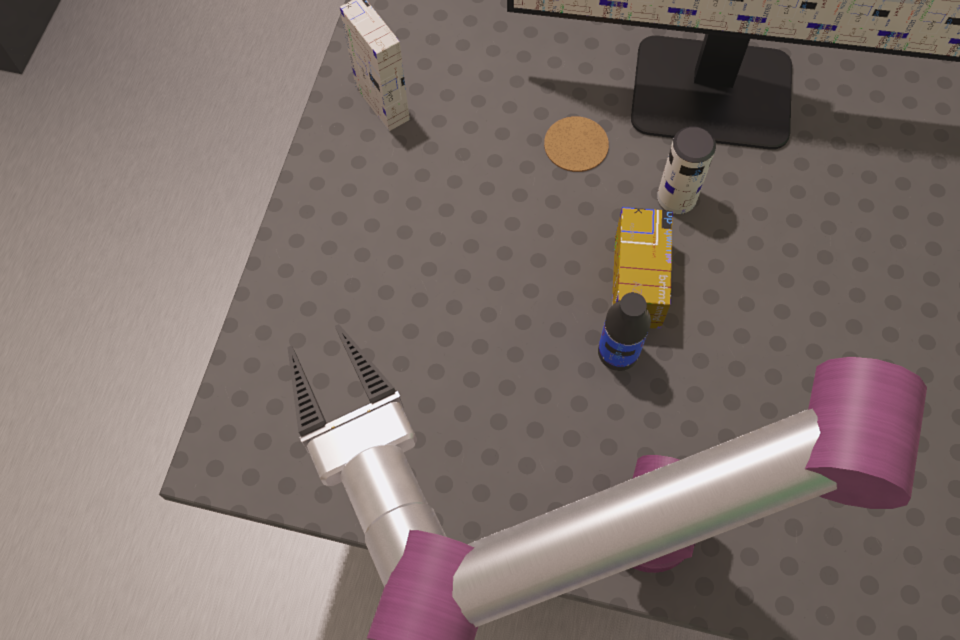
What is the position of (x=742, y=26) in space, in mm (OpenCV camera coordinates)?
(337, -377, 1273)

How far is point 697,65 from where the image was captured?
1.388m

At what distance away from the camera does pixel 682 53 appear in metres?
1.427

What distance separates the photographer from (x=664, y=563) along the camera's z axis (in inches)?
43.76

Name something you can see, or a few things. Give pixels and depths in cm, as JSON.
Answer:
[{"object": "monitor", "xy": [764, 73], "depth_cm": 141.1}, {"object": "coaster", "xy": [576, 144], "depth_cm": 137.3}]

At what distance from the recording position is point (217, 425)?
1.219 metres

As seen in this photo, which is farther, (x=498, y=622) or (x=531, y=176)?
(x=498, y=622)

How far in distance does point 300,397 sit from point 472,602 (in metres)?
0.249

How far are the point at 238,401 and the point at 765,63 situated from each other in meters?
0.869

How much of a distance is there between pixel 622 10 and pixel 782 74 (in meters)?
0.283

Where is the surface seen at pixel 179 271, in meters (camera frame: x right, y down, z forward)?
(-0.669, -0.108, 2.209)

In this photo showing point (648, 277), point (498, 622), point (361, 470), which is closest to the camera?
point (361, 470)

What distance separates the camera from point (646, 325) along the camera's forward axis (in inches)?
45.22

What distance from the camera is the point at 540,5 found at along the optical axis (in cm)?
129.3

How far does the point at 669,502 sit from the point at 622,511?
0.035m

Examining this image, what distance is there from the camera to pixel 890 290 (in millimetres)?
1283

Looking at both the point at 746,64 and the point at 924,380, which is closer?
the point at 924,380

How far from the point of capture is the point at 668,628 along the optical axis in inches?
74.42
